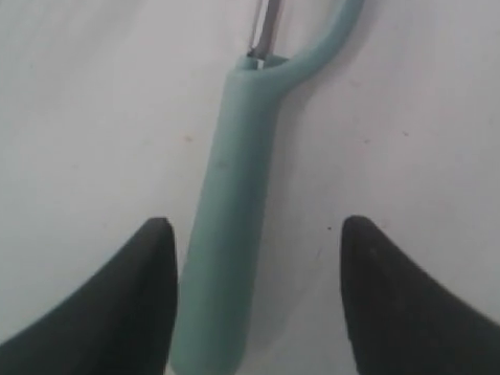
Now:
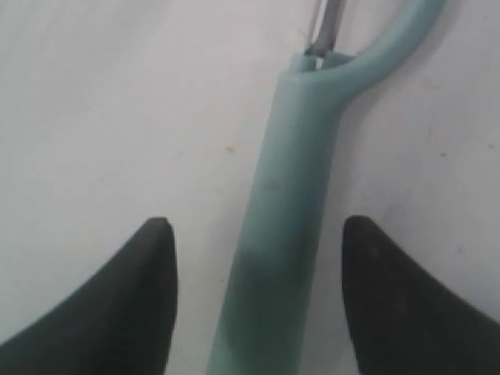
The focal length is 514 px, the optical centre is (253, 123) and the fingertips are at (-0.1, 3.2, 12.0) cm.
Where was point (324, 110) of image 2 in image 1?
[265, 102]
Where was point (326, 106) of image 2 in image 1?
[267, 98]
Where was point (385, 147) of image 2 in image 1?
[318, 136]
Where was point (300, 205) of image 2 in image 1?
[245, 184]
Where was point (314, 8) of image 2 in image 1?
[254, 18]
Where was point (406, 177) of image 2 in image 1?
[336, 161]
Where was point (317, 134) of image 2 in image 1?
[259, 123]
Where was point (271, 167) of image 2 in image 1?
[221, 151]
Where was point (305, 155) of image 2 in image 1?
[249, 141]
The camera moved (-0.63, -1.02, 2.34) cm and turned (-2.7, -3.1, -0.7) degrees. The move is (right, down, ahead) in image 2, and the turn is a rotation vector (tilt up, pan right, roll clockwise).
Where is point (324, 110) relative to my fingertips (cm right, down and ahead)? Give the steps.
In image 1: (265, 102)
Lens distortion: small
Corrected for the turn = (265, 102) rotated by (2.7, 3.1, 0.7) degrees = (293, 78)
Disparity in y = 78 − 110 = -32 px
Pixels from centre = 78 − 123 = -45 px
Depth = (focal length × move down − pixels from centre × move ahead) / disparity = (514 × (-1.02) − (-45) × 2.34) / (-32) = (-524.28 − (-105.3)) / (-32) = -418.98 / (-32) = 13.1 cm
Right of the camera = (x − centre x) × depth / focal length = (324 − 253) × 13.1 / 514 = 1.8 cm
Down from the camera = (y − centre y) × depth / focal length = (110 − 123) × 13.1 / 514 = -0.3 cm
From the fingertips = (right, down, depth) − fingertips = (1.8, -0.3, 13.1) − (-0.1, 3.2, 12.0) = (1.9, -3.5, 1.1) cm
Between the fingers? no
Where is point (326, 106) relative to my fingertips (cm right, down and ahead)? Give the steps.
In image 1: (267, 98)
Lens distortion: small
Corrected for the turn = (267, 98) rotated by (2.7, 3.1, 0.7) degrees = (295, 74)
Disparity in y = 74 − 106 = -32 px
Pixels from centre = 74 − 123 = -49 px
Depth = (focal length × move down − pixels from centre × move ahead) / disparity = (514 × (-1.02) − (-49) × 2.34) / (-32) = (-524.28 − (-114.66)) / (-32) = -409.62 / (-32) = 12.8 cm
Right of the camera = (x − centre x) × depth / focal length = (326 − 253) × 12.8 / 514 = 1.8 cm
Down from the camera = (y − centre y) × depth / focal length = (106 − 123) × 12.8 / 514 = -0.4 cm
From the fingertips = (right, down, depth) − fingertips = (1.8, -0.4, 12.8) − (-0.1, 3.2, 12.0) = (1.9, -3.6, 0.8) cm
Between the fingers? no
